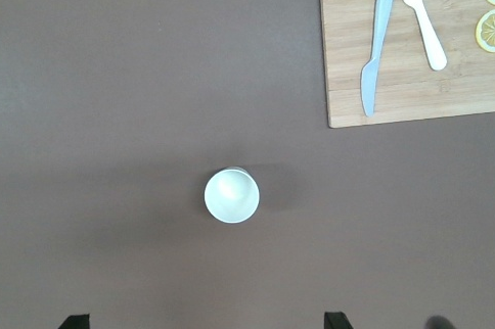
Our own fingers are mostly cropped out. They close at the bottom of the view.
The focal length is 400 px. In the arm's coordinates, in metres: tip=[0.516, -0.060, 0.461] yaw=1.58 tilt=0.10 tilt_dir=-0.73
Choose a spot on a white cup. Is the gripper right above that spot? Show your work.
White cup: pixel (232, 196)
Where the gripper would land: (243, 156)
Gap right in the picture ≈ -0.014 m
Gap up in the picture ≈ -0.051 m
Picture right, in the arm's axes = (cos(yaw), sin(yaw)) = (cos(1.58), sin(1.58)) = (-0.009, 1.000)
Picture up, in the arm's axes = (-sin(yaw), cos(yaw)) = (-1.000, -0.009)
Move = gap right × picture right + gap up × picture up = -0.014 × (-0.009, 1.000) + (-0.051) × (-1.000, -0.009) = (0.051, -0.014) m
New position = tip + move = (0.516, -0.060) + (0.051, -0.014) = (0.567, -0.074) m
Length of the move = √(0.051² + (-0.014)²) = 0.053 m
Lined up (within 0.02 m)? 0.053 ≥ 0.02, so no
